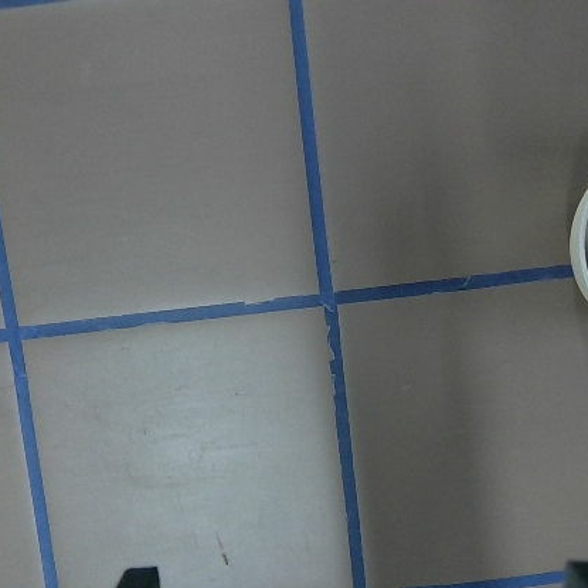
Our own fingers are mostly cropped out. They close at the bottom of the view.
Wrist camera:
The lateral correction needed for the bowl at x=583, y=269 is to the right.
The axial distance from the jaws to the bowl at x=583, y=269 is 0.291 metres.
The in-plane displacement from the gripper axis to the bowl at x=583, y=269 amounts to 0.170 metres to the right and 0.074 metres up.
